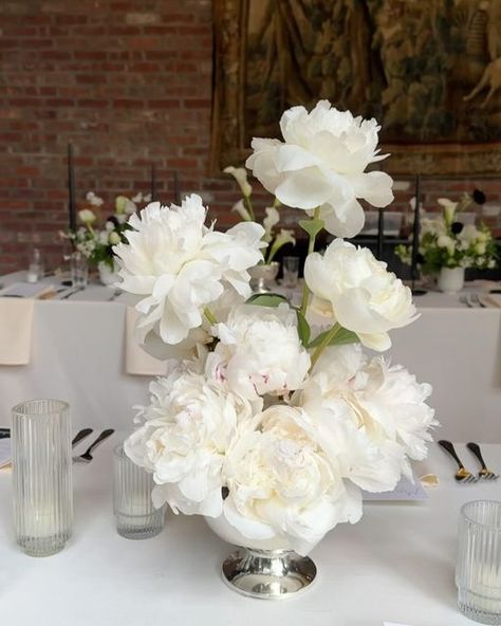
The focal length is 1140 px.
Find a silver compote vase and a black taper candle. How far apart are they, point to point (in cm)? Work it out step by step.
Silver compote vase: at (262, 565), depth ≈ 111.2 cm
Black taper candle: at (415, 239), depth ≈ 243.2 cm
Offset in the image plane ≈ 52.7 cm
Depth offset = 243.2 − 111.2 = 132.0 cm
Straight-line distance = √(offset in the image plane² + depth offset²) = √(52.7² + 132.0²) = 142.1 cm
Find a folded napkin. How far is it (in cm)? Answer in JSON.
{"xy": [137, 353], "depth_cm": 224.8}
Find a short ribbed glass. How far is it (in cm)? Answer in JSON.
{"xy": [42, 476], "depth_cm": 115.0}
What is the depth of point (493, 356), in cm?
224.8
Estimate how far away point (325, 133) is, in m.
1.02
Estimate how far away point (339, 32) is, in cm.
332.3
